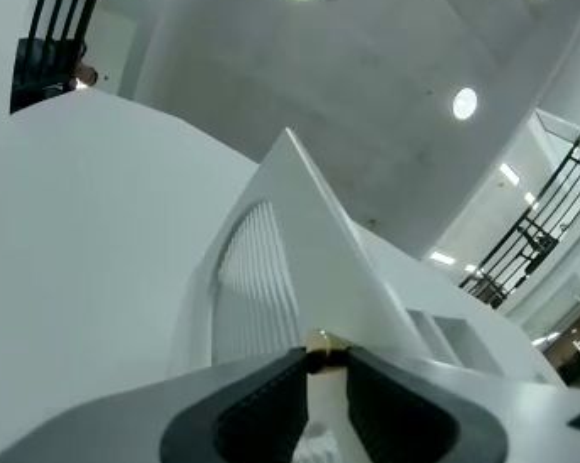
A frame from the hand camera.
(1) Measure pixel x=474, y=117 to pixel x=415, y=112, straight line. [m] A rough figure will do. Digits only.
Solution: 1.2
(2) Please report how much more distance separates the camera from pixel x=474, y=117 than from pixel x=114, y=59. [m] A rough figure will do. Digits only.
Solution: 1.3
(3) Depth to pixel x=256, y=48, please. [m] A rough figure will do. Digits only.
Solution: 3.4
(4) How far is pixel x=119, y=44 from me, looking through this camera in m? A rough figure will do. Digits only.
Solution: 2.4
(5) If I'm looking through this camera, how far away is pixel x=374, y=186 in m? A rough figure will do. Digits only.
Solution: 4.9
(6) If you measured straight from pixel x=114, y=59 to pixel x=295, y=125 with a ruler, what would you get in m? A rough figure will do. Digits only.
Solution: 2.9
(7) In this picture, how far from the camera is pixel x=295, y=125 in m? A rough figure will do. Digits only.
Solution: 4.2
